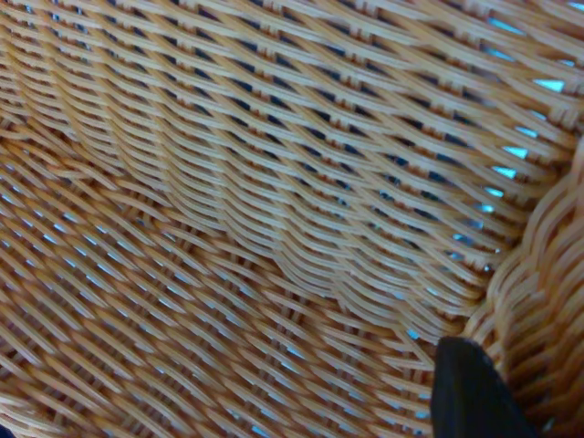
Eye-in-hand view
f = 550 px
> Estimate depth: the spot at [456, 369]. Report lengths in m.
Approx. 0.107 m
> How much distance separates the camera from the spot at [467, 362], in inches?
Approx. 4.3 in
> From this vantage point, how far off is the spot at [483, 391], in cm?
Approx. 9.9 cm
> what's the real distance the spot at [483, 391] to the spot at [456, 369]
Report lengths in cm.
Approx. 0.9 cm
